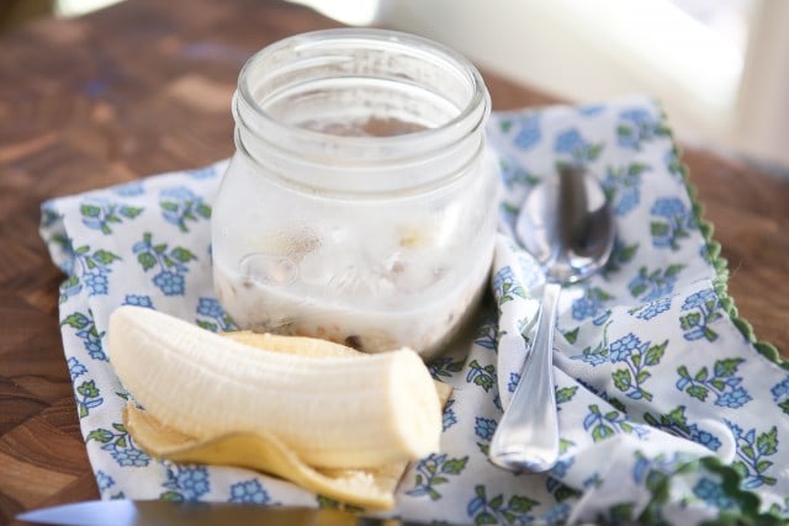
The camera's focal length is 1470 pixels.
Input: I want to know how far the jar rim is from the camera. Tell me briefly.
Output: 0.526 m or so.
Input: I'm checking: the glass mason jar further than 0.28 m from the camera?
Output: yep
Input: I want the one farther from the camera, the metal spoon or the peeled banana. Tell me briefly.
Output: It would be the metal spoon.
